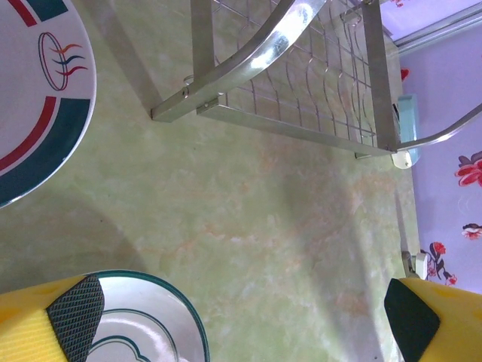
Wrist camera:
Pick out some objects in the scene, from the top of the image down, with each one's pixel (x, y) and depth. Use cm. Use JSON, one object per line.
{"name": "white plate", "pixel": [47, 70], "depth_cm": 20.3}
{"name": "metal dish rack", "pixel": [317, 71], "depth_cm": 46.7}
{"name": "light blue plastic container", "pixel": [407, 108], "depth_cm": 58.3}
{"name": "white plate", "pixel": [144, 318], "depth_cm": 23.1}

